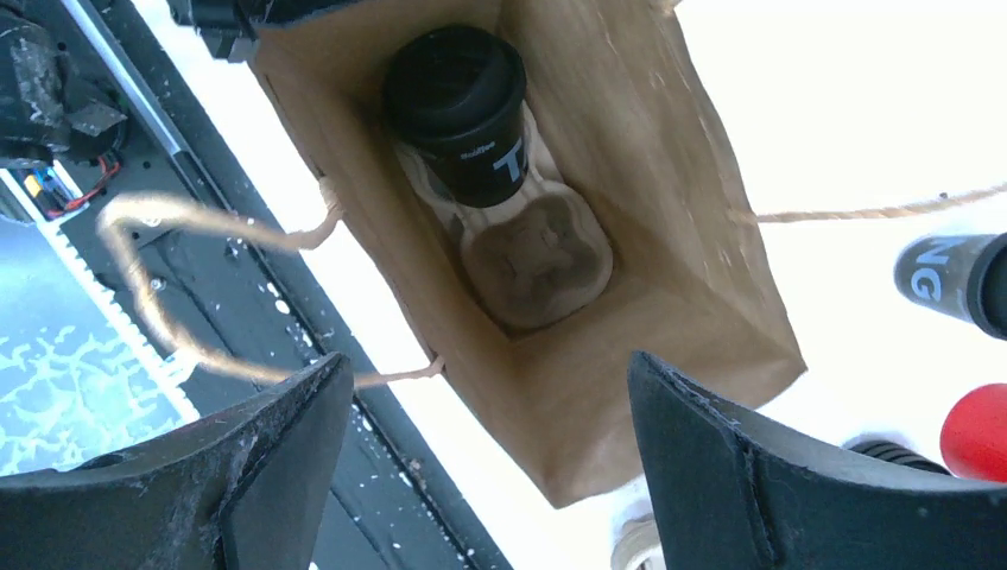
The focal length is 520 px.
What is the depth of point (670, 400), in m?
0.11
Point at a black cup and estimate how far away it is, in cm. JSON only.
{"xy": [456, 82], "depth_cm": 27.7}
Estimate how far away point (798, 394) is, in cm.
48.7
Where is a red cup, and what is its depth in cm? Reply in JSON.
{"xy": [974, 432], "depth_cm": 48.2}
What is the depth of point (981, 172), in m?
0.47
